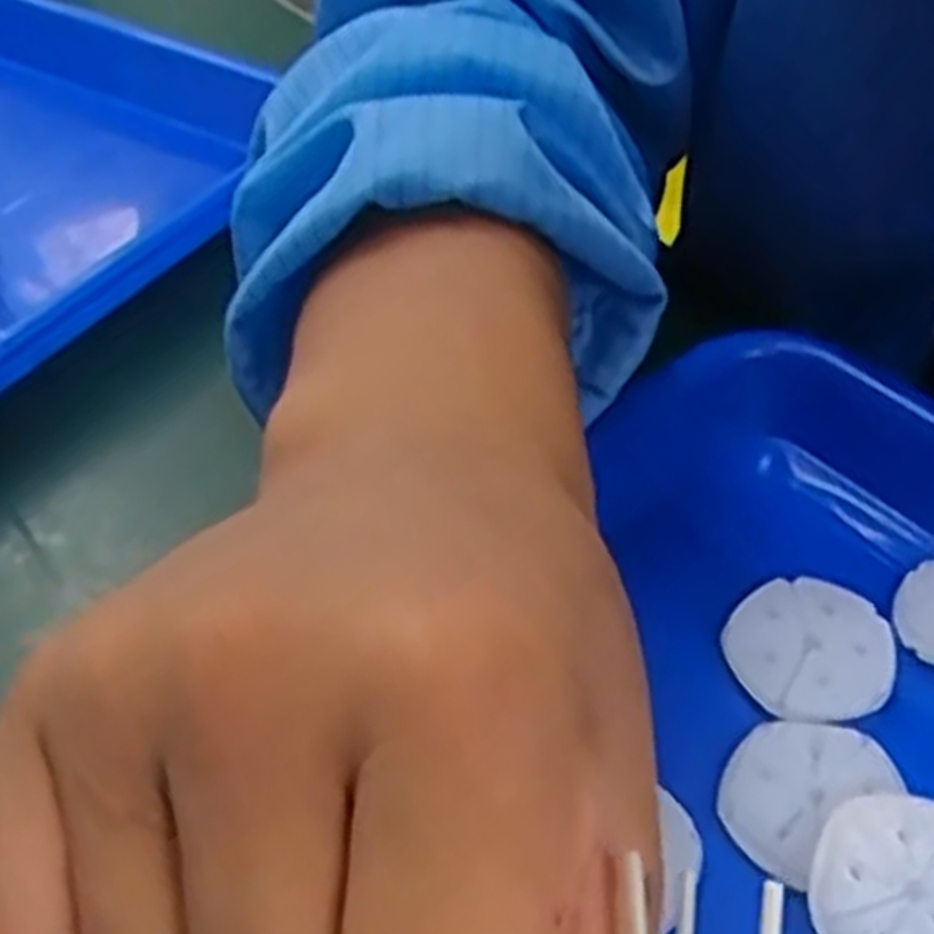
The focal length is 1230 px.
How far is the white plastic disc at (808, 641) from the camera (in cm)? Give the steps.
Opposite edges: (720, 646), (896, 646)
Actual size: about 4.1 cm
Size in the image = 896 - 720 = 176 px
Distance from the camera = focal length * actual size / size in the image = 1230 * 4.1 / 176 = 28.7 cm
